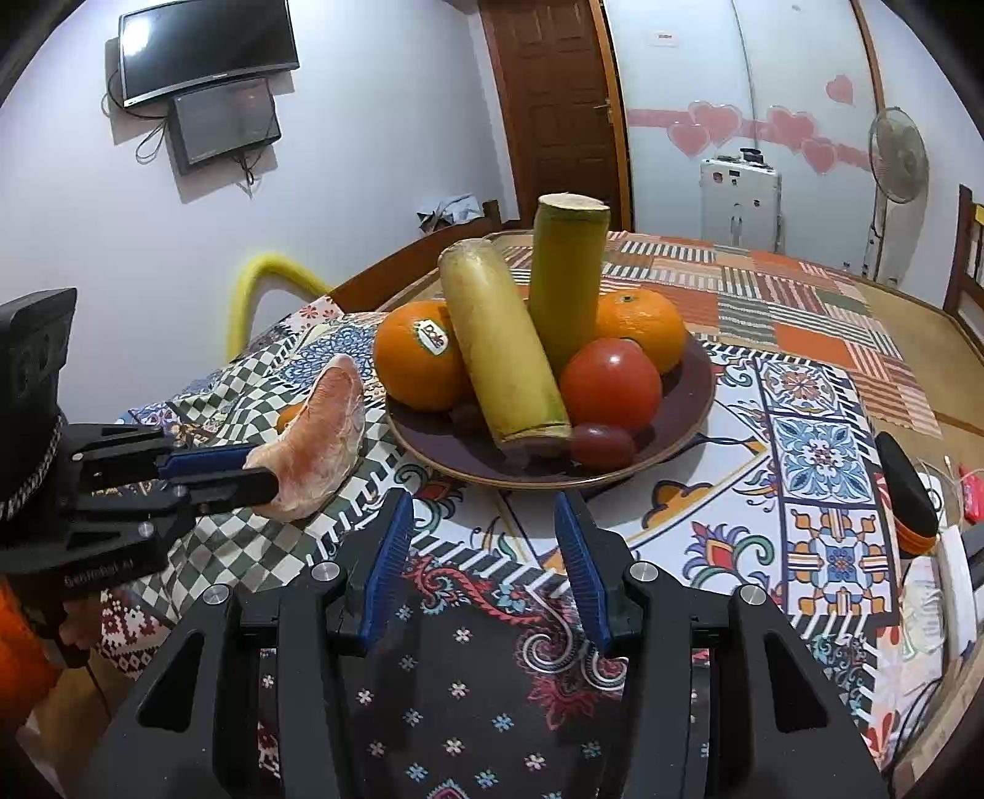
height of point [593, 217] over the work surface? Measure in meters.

0.110 meters

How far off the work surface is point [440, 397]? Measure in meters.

0.030 meters

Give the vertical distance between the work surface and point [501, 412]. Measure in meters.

0.043 meters

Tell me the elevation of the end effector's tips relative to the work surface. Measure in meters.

0.035 meters

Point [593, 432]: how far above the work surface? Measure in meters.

0.037 meters

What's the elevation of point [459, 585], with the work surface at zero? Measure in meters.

0.000 meters

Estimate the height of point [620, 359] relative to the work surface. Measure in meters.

0.054 meters

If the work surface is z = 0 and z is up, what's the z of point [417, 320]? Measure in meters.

0.067 meters

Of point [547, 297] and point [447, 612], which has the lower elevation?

Point [447, 612]

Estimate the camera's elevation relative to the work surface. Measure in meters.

0.142 meters

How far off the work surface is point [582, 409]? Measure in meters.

0.037 meters

